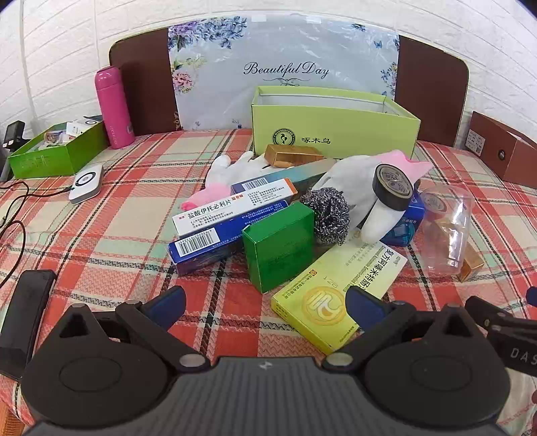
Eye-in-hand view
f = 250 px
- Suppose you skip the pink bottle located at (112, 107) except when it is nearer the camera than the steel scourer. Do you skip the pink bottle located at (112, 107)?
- yes
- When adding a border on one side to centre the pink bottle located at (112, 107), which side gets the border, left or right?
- left
